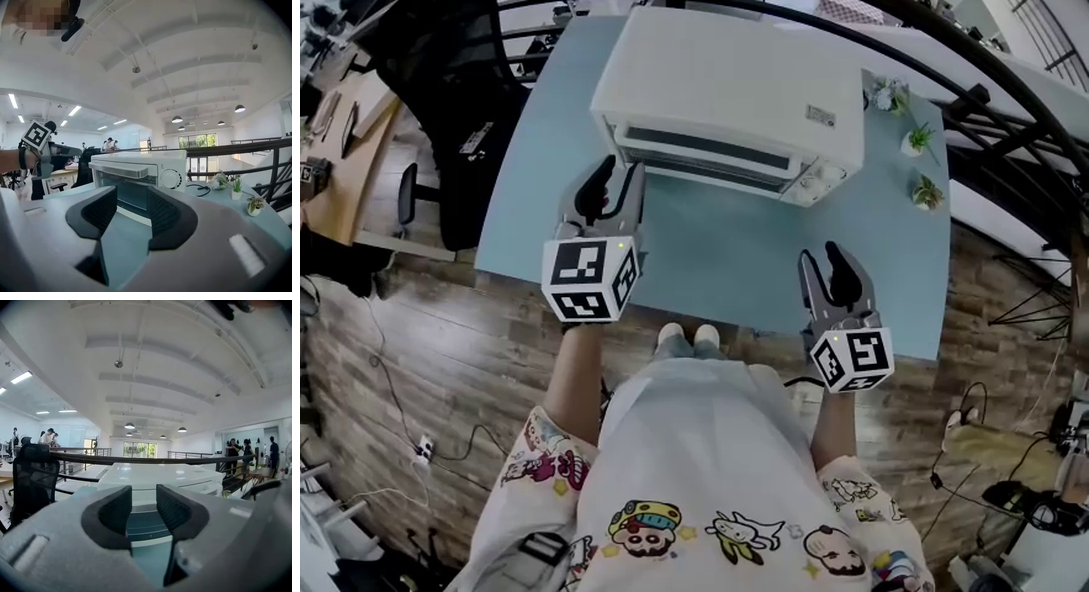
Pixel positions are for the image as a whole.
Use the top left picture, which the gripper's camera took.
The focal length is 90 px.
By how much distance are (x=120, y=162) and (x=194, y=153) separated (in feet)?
2.206

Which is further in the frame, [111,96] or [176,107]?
[176,107]

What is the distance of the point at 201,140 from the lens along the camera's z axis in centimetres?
513.1

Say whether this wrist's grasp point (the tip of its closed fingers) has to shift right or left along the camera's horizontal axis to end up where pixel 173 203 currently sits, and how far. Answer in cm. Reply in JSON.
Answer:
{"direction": "right", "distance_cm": 4.6}

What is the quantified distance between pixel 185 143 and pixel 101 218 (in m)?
6.042

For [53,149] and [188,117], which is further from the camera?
[188,117]

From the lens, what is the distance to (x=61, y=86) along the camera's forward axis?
107.6 centimetres

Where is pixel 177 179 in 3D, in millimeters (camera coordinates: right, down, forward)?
(77, 80, 201)

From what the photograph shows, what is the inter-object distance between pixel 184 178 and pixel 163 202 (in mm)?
153

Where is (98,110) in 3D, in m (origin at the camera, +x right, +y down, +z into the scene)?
(-1.317, -1.014, 2.074)

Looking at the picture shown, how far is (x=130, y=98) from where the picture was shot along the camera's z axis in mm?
3295

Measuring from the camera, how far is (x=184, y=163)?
0.657ft

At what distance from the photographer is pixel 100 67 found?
6.099 feet

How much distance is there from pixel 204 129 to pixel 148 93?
13.278 feet

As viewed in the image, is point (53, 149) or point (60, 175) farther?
point (60, 175)

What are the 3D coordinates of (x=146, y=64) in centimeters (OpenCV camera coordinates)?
(10.5, -263.7, 217.5)

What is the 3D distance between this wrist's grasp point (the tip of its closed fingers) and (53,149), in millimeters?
247

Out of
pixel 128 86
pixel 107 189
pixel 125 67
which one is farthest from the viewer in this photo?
pixel 128 86

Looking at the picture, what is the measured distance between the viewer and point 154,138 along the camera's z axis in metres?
5.117

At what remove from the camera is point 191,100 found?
3.998 meters

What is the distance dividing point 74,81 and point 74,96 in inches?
17.34

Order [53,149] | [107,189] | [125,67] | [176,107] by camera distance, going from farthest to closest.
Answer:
[176,107] > [125,67] > [53,149] > [107,189]

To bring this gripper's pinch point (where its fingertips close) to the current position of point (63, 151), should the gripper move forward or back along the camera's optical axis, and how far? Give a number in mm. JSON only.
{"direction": "forward", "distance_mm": 85}

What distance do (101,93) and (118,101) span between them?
733 millimetres

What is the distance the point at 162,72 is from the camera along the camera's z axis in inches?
99.84

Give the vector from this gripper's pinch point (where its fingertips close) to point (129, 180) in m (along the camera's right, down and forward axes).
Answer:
(-0.080, 0.175, 0.434)

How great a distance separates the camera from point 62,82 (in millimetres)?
1070
